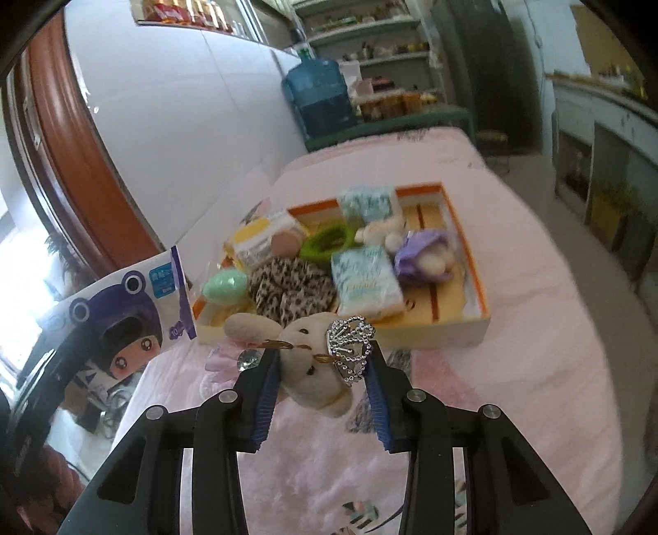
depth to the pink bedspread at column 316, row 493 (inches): 5
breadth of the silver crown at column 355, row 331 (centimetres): 2
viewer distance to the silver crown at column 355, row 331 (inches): 4
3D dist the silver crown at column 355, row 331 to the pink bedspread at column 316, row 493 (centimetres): 12
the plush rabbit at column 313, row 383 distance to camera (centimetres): 10
